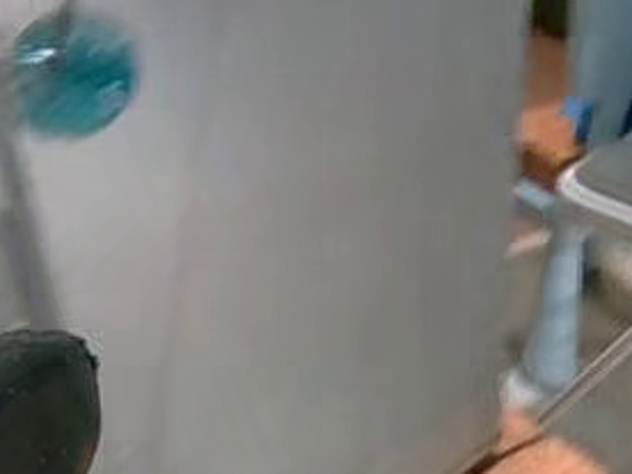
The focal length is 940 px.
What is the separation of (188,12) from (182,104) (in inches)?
2.12

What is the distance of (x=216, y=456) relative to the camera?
0.703 metres

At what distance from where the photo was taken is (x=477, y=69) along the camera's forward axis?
784mm

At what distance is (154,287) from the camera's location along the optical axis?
0.614 metres

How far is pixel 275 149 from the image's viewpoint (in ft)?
2.112

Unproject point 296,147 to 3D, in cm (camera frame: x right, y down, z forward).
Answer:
(-1.4, -6.1, 65.7)

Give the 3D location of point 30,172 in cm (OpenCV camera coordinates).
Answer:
(-16.1, -3.5, 53.6)

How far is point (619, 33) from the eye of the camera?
3.761 ft

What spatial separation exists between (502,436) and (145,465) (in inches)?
17.44

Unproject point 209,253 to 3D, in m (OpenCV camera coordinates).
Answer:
(-0.072, 0.012, 0.634)

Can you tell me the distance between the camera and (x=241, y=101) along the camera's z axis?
2.005ft

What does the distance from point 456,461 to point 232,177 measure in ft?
1.453

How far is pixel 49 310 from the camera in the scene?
0.571 meters

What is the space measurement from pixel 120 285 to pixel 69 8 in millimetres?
172

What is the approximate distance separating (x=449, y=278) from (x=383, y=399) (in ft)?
0.408

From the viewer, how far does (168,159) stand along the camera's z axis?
58.9 centimetres

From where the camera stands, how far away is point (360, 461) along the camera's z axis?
824mm
